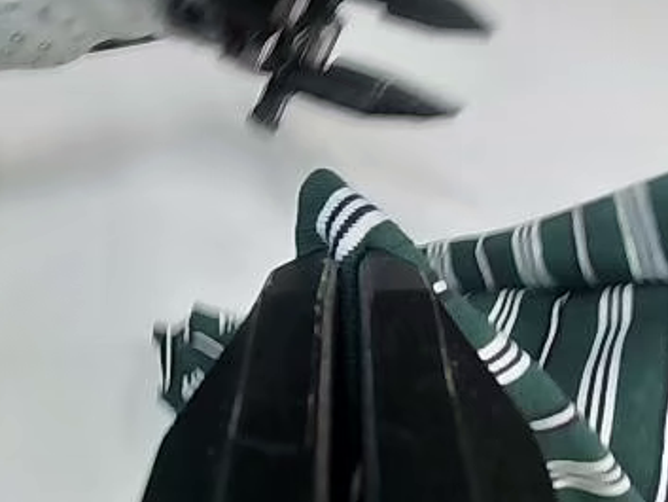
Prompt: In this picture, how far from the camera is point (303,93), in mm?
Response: 291 millimetres

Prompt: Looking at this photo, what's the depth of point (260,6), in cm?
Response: 27.0 centimetres

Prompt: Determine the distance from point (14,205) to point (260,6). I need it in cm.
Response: 22.7 centimetres

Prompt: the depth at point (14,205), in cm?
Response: 38.1 centimetres

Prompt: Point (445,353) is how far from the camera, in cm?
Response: 6.6 centimetres

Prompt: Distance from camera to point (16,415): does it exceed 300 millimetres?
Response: no

